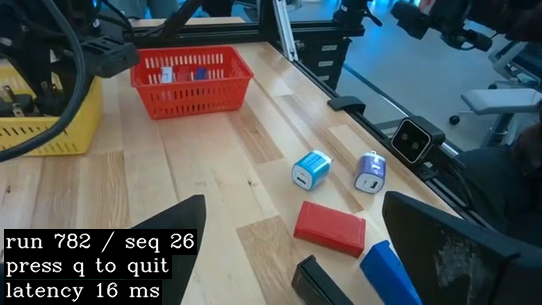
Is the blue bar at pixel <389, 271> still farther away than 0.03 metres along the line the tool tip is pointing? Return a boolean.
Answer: true
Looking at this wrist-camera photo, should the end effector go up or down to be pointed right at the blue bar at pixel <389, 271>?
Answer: Down, in the camera frame.
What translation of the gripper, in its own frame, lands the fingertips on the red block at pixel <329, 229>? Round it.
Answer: 0.04 metres to the right, 0.09 metres down and 0.11 metres forward to get there.
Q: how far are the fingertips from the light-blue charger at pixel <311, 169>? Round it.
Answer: Distance is 0.18 metres.
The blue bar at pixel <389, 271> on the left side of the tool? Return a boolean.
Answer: false
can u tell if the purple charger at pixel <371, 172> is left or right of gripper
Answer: right
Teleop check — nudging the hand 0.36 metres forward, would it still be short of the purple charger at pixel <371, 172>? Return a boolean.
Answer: false
